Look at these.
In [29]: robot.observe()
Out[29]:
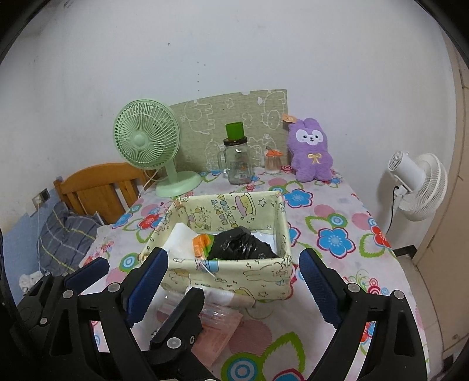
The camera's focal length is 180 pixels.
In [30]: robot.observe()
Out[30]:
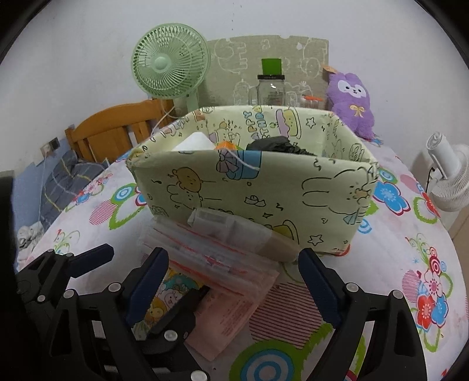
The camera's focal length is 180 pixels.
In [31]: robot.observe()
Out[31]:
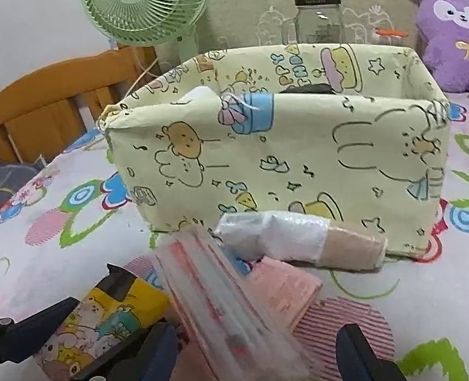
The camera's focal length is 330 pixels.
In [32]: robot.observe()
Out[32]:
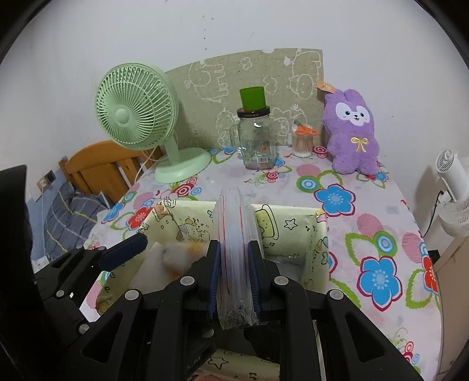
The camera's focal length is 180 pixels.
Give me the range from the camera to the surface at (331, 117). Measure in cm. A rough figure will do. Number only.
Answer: 34
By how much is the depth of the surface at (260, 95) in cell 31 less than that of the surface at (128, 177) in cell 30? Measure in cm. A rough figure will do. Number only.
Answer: 16
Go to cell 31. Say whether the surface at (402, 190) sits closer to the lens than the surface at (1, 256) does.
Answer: Yep
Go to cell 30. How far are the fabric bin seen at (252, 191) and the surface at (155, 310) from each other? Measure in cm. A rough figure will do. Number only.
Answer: 11
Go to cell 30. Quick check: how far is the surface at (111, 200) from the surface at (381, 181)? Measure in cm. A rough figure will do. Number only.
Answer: 46
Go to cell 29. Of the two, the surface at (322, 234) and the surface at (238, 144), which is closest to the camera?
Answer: surface at (322, 234)
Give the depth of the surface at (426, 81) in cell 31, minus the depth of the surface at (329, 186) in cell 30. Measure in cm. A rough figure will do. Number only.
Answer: 5
